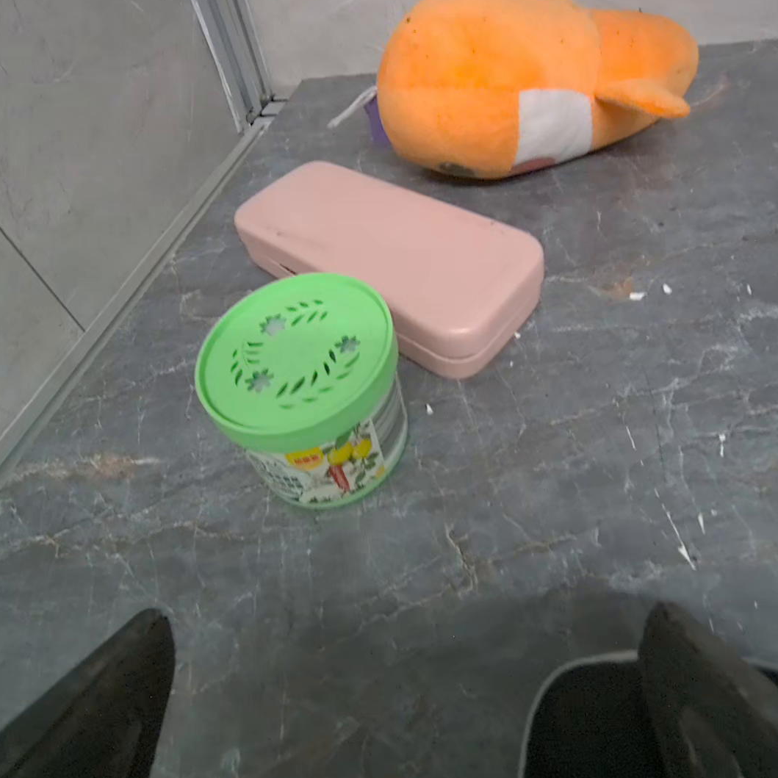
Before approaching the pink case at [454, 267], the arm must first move 22 mm to the right and 25 mm up.
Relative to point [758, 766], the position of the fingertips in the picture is higher.
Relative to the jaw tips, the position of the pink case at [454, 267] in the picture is higher.
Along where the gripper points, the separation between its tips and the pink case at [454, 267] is 152 mm.
